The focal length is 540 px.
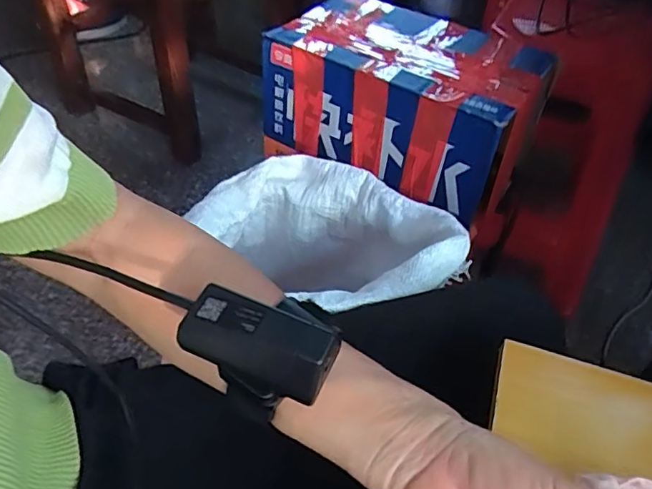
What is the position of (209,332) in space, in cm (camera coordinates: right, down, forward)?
(-5.2, 4.0, 24.3)

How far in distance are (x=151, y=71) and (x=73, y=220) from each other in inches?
59.66

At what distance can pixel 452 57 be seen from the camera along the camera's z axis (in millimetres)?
681

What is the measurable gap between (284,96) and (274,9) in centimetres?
79.8

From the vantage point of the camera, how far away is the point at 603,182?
910 mm

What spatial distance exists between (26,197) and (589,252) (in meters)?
0.972

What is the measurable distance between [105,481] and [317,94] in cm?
50.9

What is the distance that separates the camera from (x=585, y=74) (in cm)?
77.6

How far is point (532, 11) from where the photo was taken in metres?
0.882

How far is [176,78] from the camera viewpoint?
1.113 meters

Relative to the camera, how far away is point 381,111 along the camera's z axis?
63.9cm

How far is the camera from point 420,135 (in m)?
0.631

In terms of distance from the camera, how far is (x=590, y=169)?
907mm

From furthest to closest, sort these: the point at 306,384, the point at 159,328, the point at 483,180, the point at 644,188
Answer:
the point at 644,188
the point at 483,180
the point at 159,328
the point at 306,384

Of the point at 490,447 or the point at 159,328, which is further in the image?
the point at 159,328

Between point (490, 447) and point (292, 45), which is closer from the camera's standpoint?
point (490, 447)

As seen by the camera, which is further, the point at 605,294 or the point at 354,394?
the point at 605,294

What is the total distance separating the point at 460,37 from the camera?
693mm

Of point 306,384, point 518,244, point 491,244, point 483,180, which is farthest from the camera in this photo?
point 518,244

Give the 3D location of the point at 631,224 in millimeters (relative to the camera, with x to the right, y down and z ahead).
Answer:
(630, -41, 1071)

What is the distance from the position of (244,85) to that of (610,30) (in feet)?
3.080

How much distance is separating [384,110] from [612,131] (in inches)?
17.74

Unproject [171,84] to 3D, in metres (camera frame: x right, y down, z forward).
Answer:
(-0.307, -0.321, 1.095)
